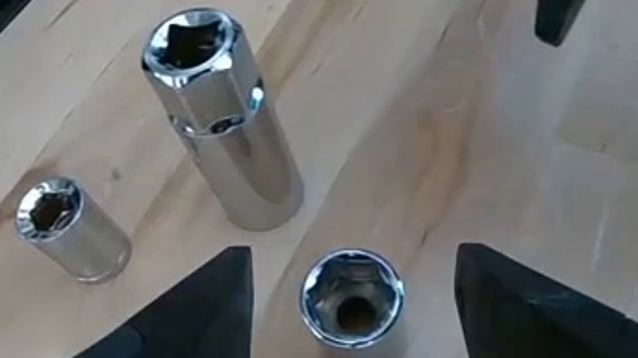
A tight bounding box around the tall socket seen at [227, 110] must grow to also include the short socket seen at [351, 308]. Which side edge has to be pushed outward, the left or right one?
right
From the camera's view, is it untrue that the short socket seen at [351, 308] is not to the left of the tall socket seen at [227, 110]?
no
